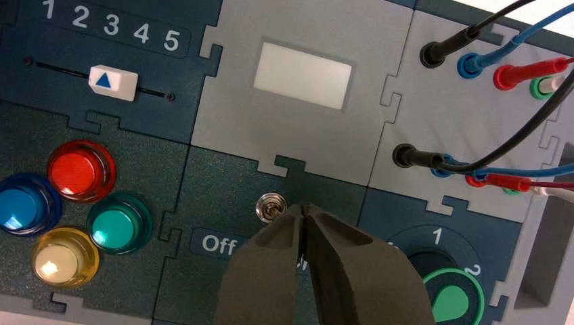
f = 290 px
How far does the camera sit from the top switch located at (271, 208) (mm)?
158 mm.

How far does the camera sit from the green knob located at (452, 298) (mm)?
149 mm.

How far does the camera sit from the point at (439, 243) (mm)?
169 mm.

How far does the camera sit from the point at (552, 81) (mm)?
156 mm.

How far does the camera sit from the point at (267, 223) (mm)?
159 mm.

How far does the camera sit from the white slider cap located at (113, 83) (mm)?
133 mm.

